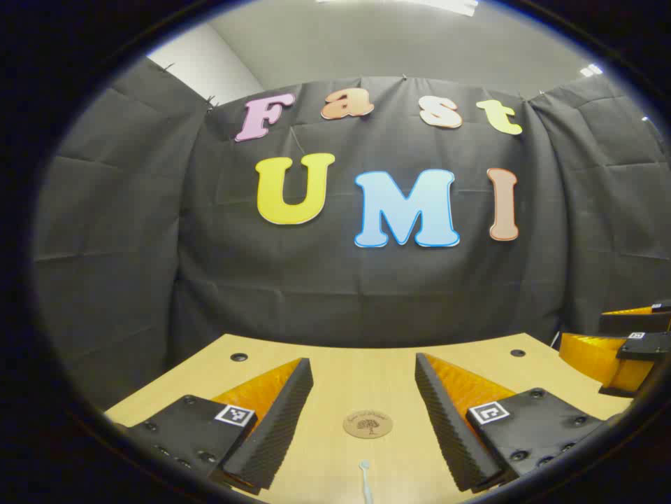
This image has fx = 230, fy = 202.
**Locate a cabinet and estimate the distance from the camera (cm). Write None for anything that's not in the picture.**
None

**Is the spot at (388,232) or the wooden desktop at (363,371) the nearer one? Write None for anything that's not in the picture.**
The wooden desktop at (363,371).

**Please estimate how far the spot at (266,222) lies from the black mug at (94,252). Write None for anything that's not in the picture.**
None

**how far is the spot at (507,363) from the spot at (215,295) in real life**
114.9 centimeters.

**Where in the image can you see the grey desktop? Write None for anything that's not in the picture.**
None

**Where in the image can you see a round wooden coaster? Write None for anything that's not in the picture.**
(368,424)

